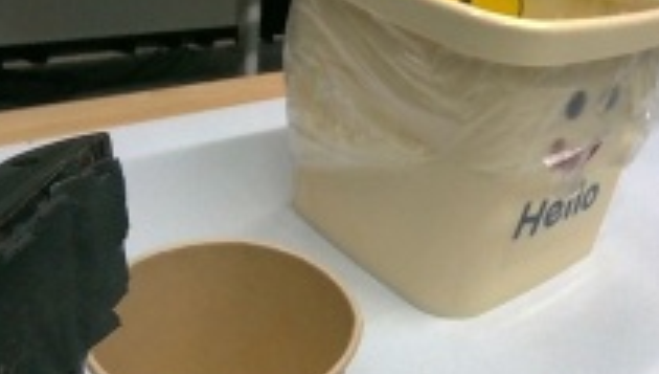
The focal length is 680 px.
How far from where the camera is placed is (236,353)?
0.784ft

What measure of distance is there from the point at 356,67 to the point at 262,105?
0.23 meters

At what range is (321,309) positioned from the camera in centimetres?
21.5

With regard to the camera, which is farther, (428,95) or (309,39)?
(309,39)

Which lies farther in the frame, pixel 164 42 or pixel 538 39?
pixel 164 42

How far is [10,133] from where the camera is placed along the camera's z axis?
49.8 cm

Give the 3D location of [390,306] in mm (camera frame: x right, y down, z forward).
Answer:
(30, 57, 330)

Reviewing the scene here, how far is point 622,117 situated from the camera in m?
0.32

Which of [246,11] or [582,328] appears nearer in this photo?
[582,328]

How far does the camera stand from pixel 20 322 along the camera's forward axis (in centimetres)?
7.4

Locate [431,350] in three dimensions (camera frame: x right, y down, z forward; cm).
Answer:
(4.6, 7.2, 30.4)

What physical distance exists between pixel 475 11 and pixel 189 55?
2.27 metres

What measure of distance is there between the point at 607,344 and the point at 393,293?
0.340 ft

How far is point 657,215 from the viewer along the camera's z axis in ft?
1.42

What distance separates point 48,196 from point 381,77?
232 millimetres

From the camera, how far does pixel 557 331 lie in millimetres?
322

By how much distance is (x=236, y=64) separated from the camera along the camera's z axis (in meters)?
2.35

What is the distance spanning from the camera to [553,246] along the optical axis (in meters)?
0.34

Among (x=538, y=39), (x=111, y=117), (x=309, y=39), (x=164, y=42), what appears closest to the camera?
(x=538, y=39)

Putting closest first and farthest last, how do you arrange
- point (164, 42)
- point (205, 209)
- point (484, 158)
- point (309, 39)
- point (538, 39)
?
point (538, 39) < point (484, 158) < point (309, 39) < point (205, 209) < point (164, 42)

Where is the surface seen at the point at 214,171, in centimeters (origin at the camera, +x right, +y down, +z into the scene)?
(-7.0, -1.0, 43.3)

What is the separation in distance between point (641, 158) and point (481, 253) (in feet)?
0.88

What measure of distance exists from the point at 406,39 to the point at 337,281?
121 mm
